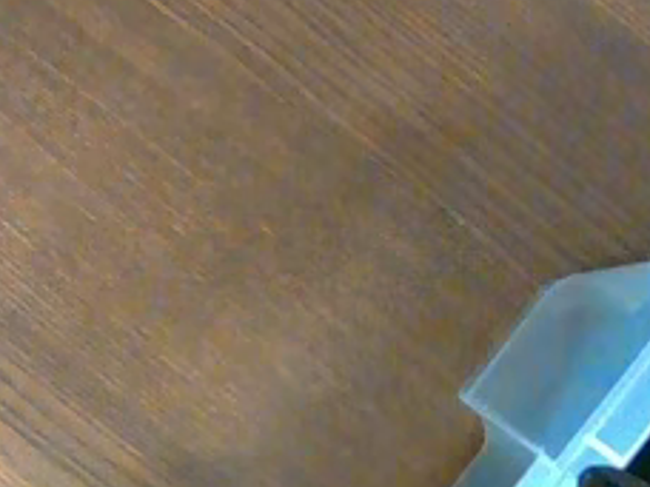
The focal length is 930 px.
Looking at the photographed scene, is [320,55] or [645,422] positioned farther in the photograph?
[320,55]

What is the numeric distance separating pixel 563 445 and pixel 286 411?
0.129m

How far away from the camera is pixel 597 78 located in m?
0.387

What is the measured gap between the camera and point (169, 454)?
0.351 meters

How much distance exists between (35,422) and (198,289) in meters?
0.080

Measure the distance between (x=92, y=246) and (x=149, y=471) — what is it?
3.46 inches

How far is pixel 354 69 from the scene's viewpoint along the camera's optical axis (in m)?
0.368

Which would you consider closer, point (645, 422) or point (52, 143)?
point (645, 422)

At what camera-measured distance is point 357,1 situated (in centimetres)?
36.9

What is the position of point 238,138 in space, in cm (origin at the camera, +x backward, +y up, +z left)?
(-35.9, 4.1, 3.5)

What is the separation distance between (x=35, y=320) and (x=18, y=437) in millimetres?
45

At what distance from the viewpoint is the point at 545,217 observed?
38.2cm

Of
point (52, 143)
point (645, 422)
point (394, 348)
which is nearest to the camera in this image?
point (645, 422)

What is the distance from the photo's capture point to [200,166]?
35.5 cm

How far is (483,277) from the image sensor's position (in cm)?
37.7

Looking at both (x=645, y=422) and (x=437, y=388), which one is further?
(x=437, y=388)

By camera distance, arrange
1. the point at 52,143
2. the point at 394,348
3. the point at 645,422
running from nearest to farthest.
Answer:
the point at 645,422 < the point at 52,143 < the point at 394,348

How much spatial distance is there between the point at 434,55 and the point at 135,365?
16.7 cm

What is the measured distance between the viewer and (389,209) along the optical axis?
1.214ft

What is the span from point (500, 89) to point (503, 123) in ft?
0.044

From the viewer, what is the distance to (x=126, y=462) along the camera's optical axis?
348mm

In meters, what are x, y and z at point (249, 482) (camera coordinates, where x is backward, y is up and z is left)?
(-0.357, -0.090, 0.030)

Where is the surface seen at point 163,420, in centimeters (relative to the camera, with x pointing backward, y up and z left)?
(-35.1, -6.7, 6.2)
